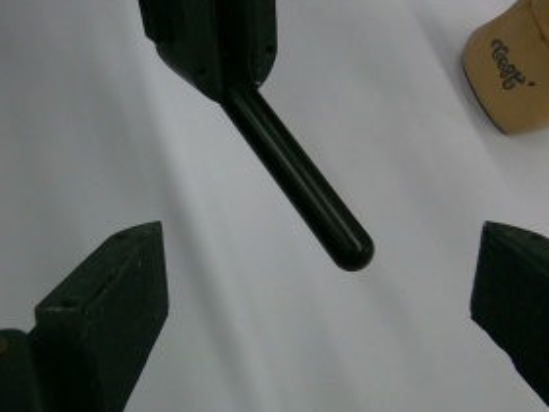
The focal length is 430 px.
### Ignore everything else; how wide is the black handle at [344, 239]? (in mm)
Roughly 11mm

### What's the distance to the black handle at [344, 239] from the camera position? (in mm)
Roughly 114mm

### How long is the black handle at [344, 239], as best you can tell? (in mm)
Roughly 68mm

